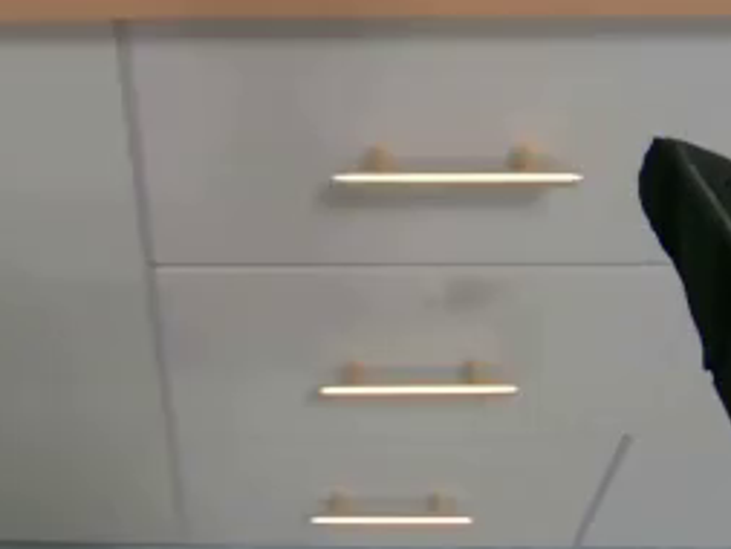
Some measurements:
Input: Check whether pixel (351, 437) lies at a greater depth than pixel (192, 96). True or false?
Output: true
Input: For this image, is the camera closer to pixel (573, 21) or not, when compared with pixel (625, 177)? True or false?
Output: true
Input: Which is nearer in depth, pixel (278, 400) or pixel (509, 53)?
Output: pixel (509, 53)
Input: Where along the depth axis is pixel (478, 56), counting from the camera? (Unit: inches)
Output: 20.4
Input: How far is pixel (509, 53) away from pixel (278, 400)? (Unit: inches)
Output: 14.6
Input: Length of the straight line joining pixel (192, 96) and pixel (573, 21)? (Unit: inches)
Output: 8.2
